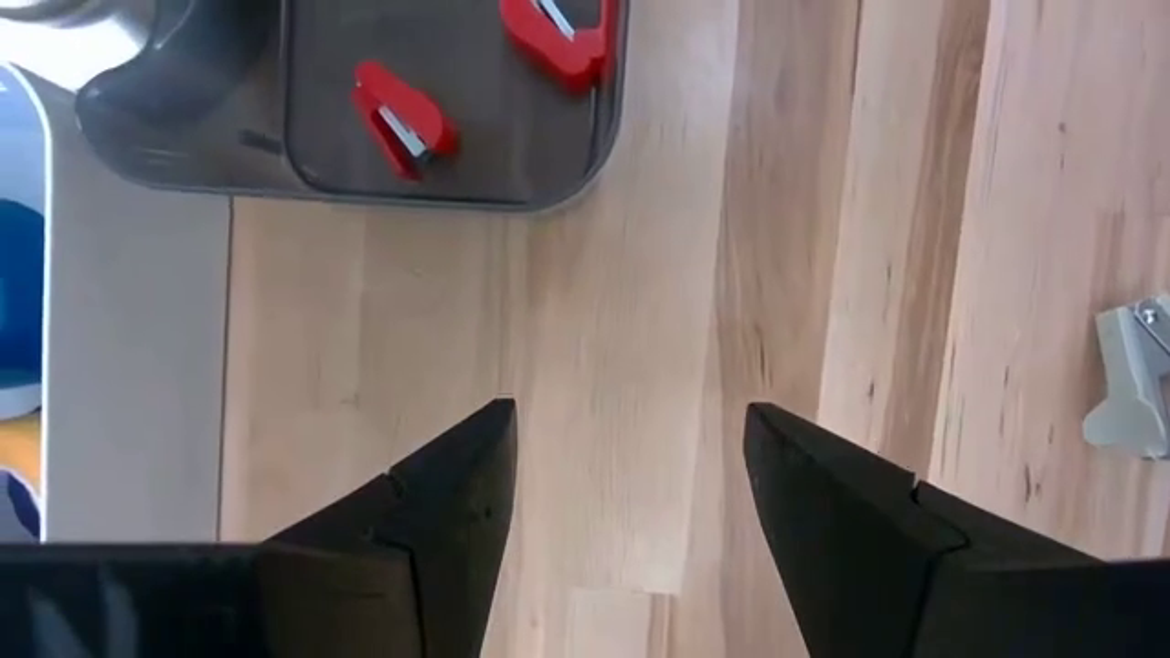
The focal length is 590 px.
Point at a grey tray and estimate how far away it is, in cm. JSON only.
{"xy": [222, 116], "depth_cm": 21.3}
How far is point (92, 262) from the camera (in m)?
0.163
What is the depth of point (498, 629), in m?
0.239
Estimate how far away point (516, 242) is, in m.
0.226
